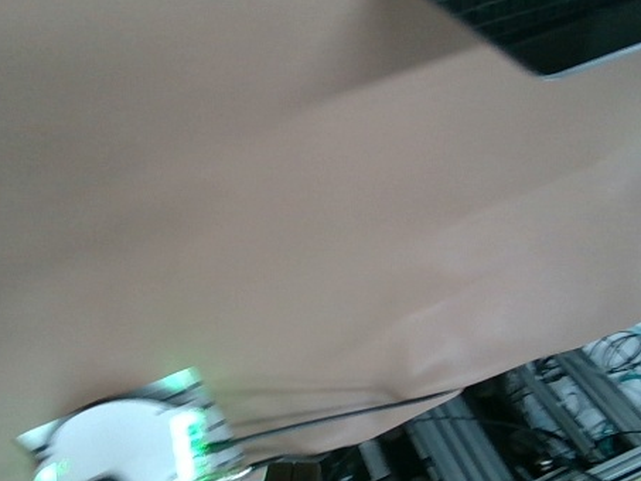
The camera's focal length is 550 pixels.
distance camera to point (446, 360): 732 millimeters
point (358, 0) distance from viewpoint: 434 millimeters
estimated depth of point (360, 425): 755 millimeters
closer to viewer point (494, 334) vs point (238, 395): point (238, 395)
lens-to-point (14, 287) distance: 469 millimeters
